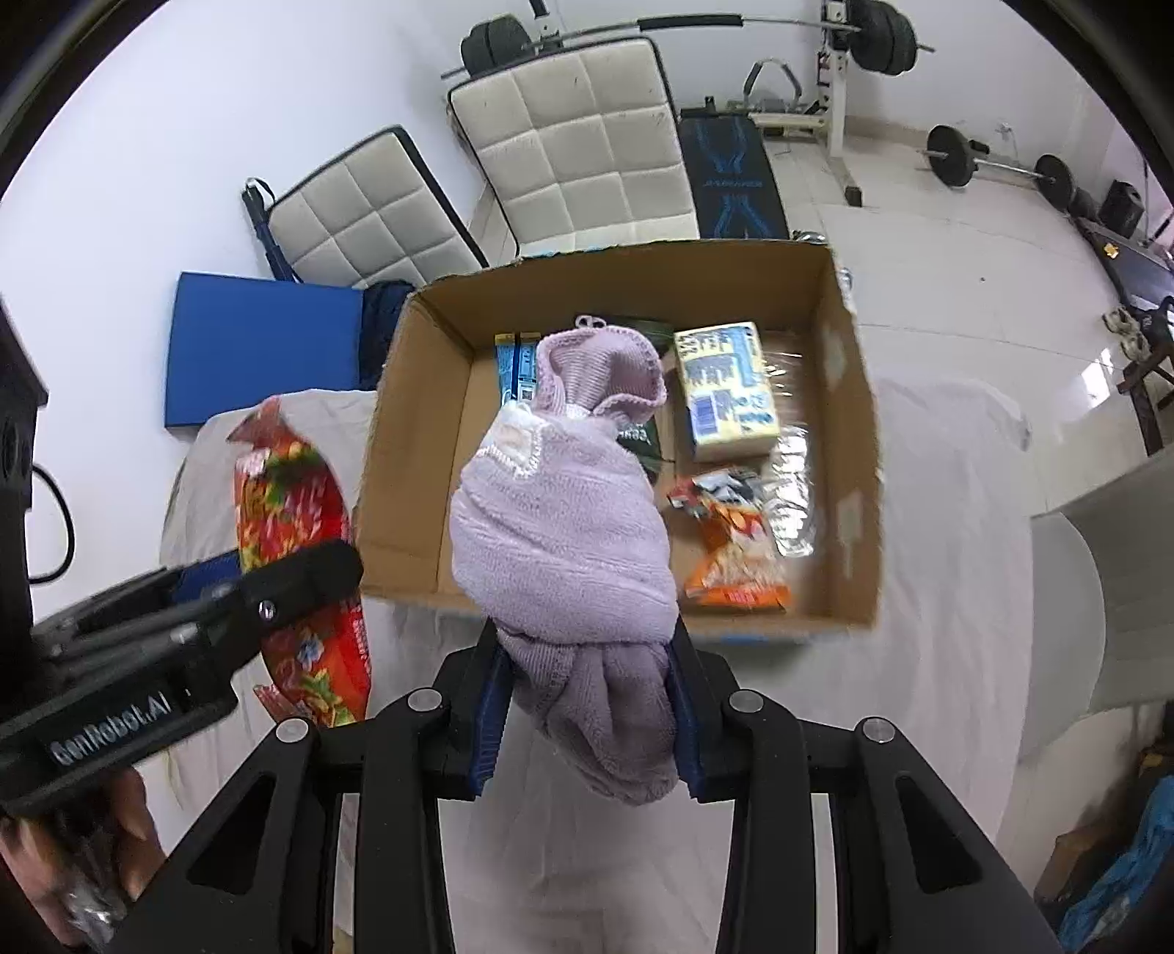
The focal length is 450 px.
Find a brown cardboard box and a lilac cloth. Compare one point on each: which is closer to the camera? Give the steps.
Brown cardboard box: pixel (438, 389), depth ≈ 37.4 cm
Lilac cloth: pixel (556, 528), depth ≈ 8.6 cm
Depths: 8.6 < 37.4
Answer: lilac cloth
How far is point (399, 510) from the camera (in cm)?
33.0
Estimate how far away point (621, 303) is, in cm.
33.8
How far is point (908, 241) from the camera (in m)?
1.056
